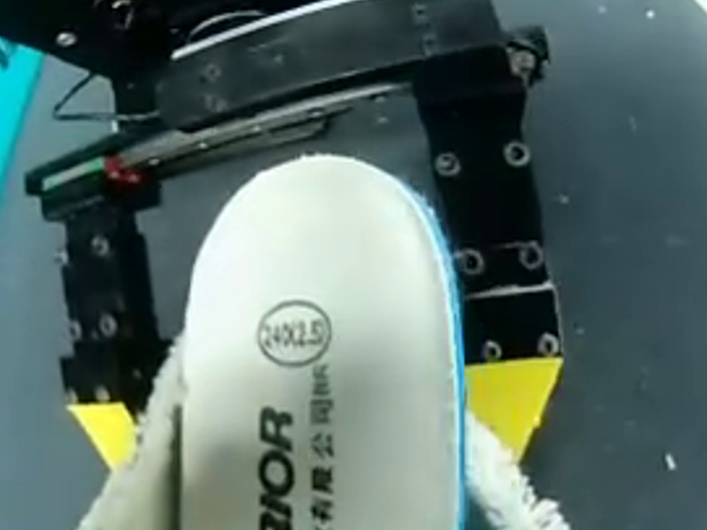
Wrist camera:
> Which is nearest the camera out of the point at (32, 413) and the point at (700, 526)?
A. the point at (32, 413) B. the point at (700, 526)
B. the point at (700, 526)
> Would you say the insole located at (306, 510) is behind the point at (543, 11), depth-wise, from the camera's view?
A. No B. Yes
A. No
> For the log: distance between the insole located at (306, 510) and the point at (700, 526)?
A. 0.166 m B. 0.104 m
B. 0.104 m
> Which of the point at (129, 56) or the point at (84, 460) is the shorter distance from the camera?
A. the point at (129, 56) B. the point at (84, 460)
A. the point at (129, 56)
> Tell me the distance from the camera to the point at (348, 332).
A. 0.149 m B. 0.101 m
B. 0.101 m
